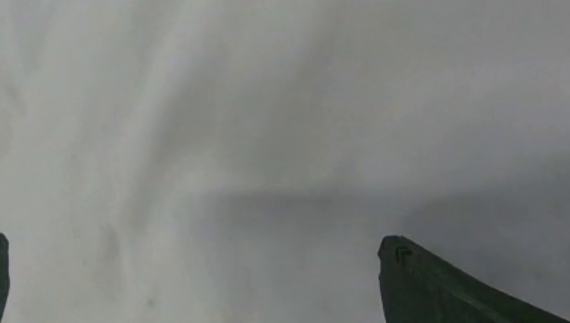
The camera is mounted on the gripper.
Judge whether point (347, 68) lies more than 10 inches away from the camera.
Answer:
no
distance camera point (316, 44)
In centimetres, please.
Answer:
16.1 centimetres
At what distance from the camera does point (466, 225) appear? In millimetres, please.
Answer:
154 millimetres
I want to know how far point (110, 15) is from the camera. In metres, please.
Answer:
0.185 metres
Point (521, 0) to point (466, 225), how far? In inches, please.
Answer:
2.0 inches
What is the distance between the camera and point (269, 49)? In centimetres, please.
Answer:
16.6 centimetres
